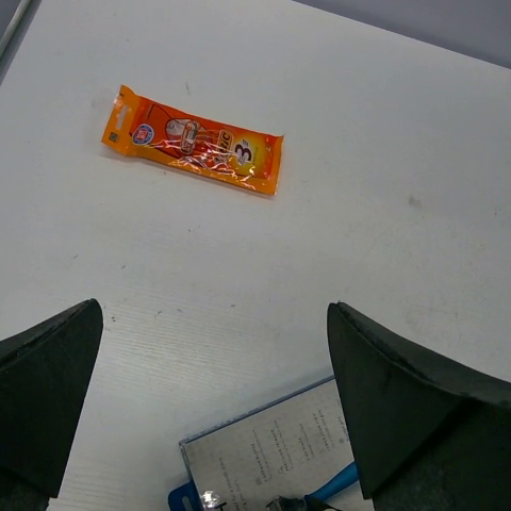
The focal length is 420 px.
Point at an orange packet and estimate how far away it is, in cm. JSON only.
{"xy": [145, 128], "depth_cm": 42.9}
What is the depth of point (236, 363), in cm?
39.2
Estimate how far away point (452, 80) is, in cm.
55.9
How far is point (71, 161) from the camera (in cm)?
42.8
